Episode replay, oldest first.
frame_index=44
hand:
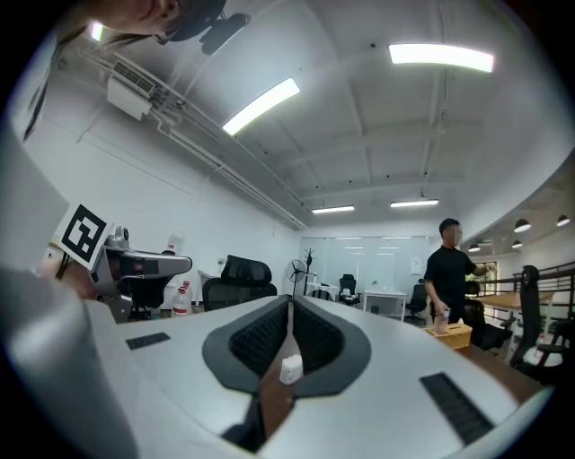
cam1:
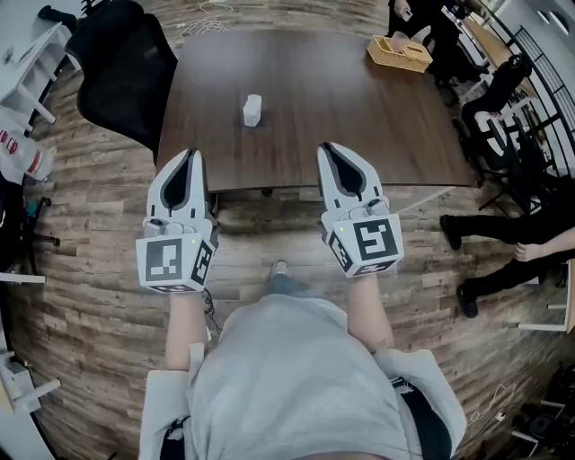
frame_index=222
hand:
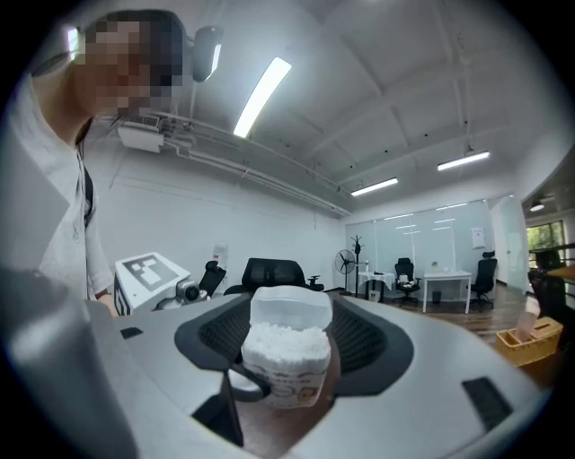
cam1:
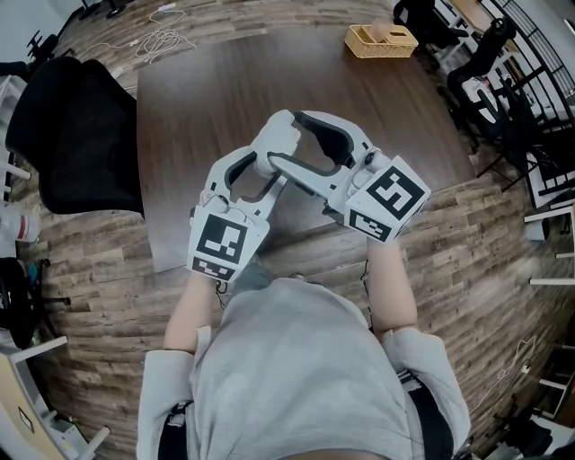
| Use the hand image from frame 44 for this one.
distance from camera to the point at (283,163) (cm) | 325 |
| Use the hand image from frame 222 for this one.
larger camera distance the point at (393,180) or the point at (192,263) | point at (393,180) |
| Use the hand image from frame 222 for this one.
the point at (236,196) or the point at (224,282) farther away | point at (236,196) |
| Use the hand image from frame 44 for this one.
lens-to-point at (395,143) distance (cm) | 215 |
